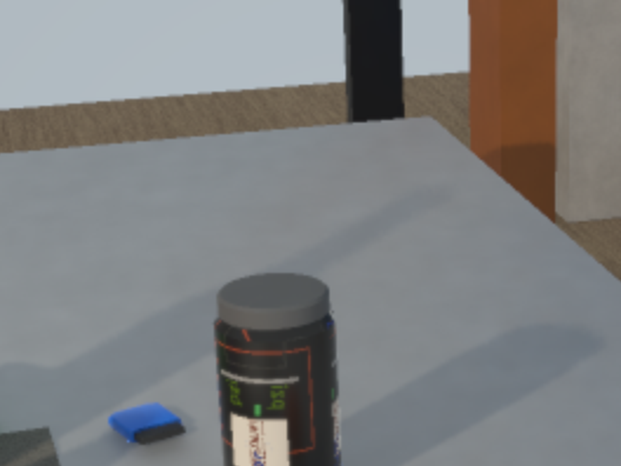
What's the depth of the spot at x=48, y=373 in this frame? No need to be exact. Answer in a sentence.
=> Its depth is about 1.3 m.
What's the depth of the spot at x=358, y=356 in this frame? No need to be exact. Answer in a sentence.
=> Its depth is about 1.3 m.
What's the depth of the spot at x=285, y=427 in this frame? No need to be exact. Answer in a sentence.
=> Its depth is about 1.1 m.
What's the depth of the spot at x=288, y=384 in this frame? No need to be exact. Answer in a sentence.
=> Its depth is about 1.0 m.
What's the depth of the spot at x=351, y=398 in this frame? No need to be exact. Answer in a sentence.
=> Its depth is about 1.3 m.
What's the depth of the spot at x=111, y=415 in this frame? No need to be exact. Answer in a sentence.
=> Its depth is about 1.2 m.
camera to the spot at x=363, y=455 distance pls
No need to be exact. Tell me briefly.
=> Close to 1.2 m.
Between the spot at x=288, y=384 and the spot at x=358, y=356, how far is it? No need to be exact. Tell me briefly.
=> ~0.3 m
